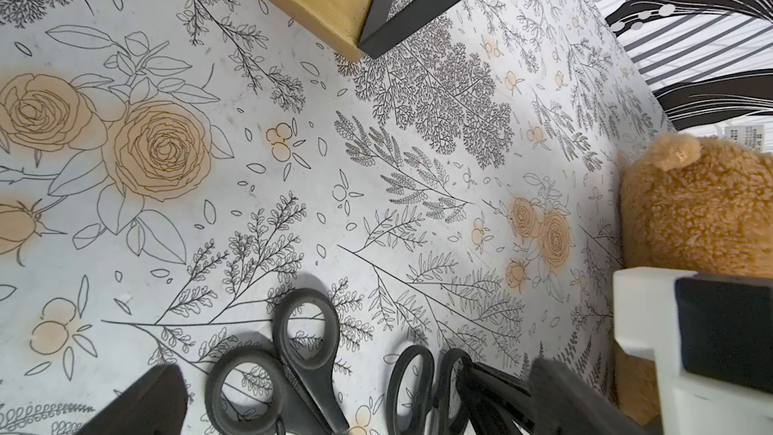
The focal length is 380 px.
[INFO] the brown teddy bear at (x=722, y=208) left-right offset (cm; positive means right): 27
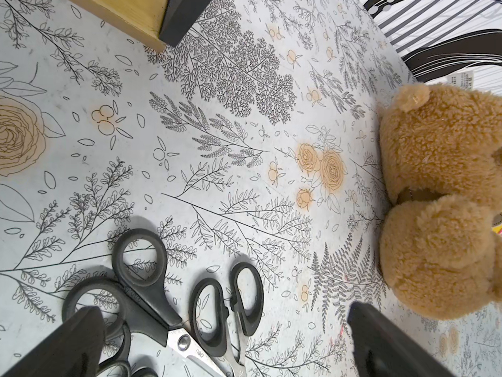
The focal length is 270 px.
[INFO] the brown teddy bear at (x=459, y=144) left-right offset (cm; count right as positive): 24
